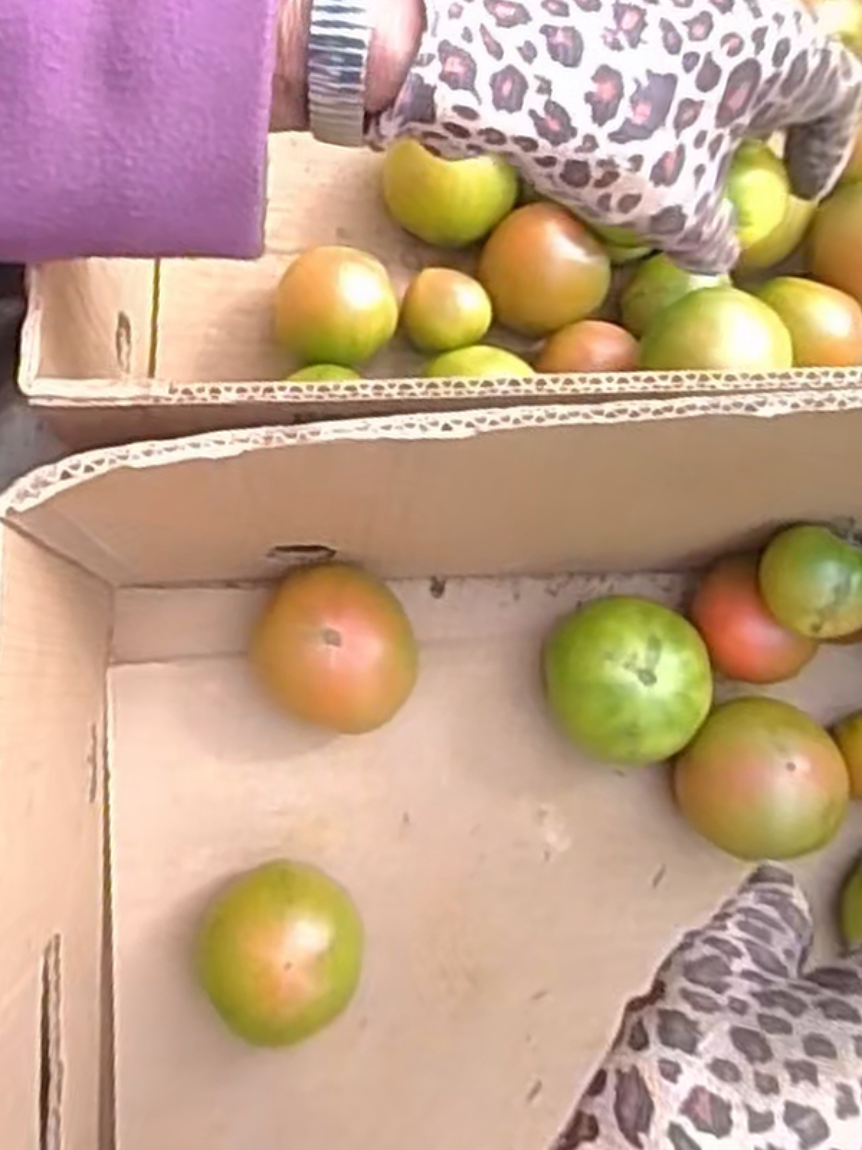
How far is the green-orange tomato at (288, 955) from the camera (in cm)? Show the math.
Edges: (278, 861), (278, 1048)
Real size ≈ 7.2 cm
Size in the image = 1048 - 861 = 187 px
Focal length ≈ 1120 px
Depth = focal length · real size / size in the image = 1120 · 7.2 / 187 = 43.1 cm
